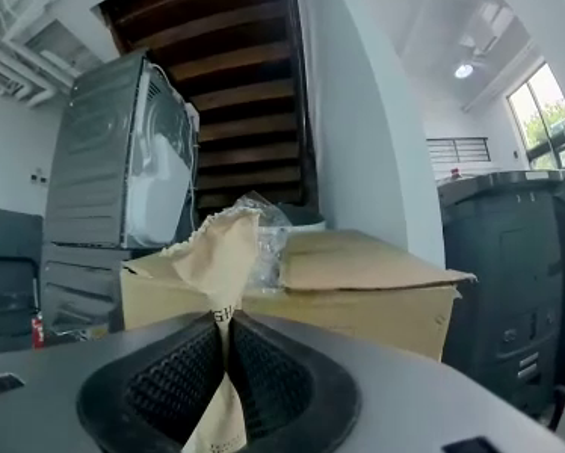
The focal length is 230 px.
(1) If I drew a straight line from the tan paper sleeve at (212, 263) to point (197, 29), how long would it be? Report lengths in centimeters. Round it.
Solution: 170 cm
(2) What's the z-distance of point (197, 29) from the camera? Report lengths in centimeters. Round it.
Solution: 109 cm
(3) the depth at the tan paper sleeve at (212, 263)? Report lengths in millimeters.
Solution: 94 mm
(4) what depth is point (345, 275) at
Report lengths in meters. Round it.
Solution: 0.32 m
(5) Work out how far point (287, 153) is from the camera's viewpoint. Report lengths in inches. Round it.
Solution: 75 in
